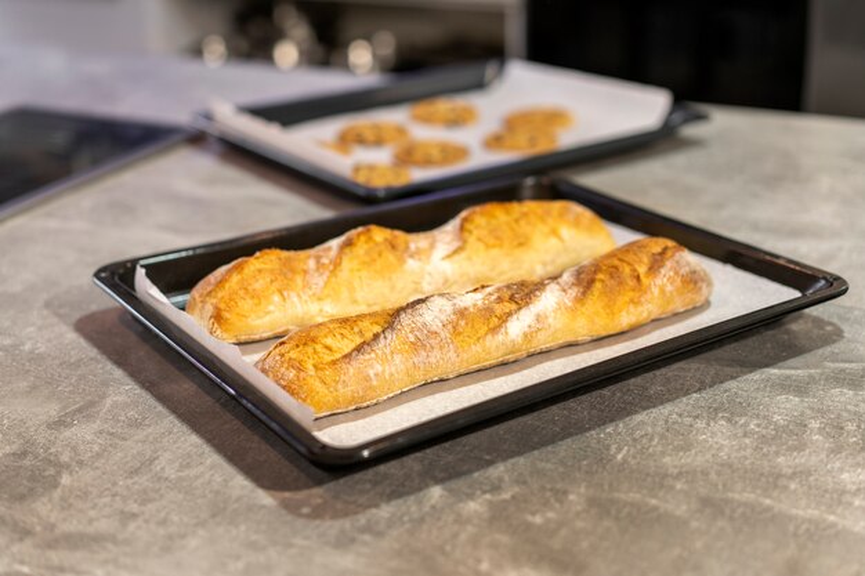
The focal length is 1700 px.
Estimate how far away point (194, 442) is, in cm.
111.1
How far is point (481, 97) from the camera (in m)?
2.013
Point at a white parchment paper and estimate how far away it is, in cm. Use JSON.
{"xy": [495, 377], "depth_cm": 115.3}
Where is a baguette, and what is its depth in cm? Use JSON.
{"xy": [484, 325], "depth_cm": 115.0}
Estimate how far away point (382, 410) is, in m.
1.109
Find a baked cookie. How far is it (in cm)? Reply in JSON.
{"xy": [521, 141], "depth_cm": 176.3}
